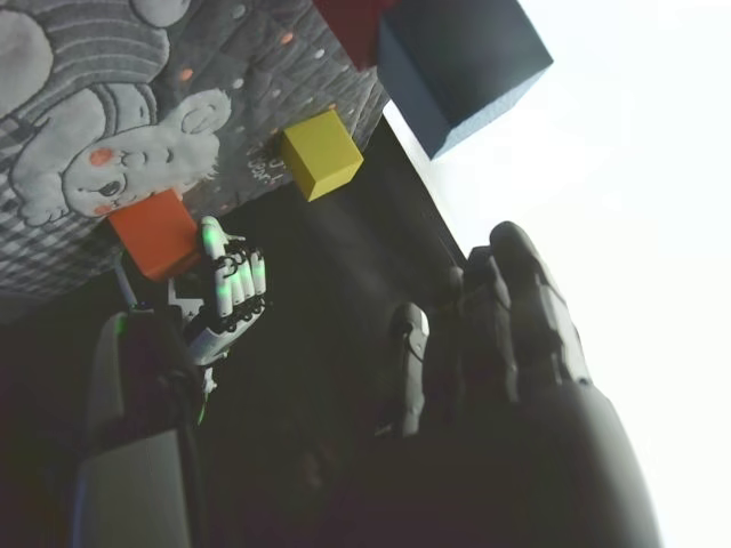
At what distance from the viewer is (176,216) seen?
32.8cm

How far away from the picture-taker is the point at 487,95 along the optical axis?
0.526ft

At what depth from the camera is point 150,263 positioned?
317mm

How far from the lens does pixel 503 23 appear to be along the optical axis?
6.26 inches

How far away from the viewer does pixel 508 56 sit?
0.524ft
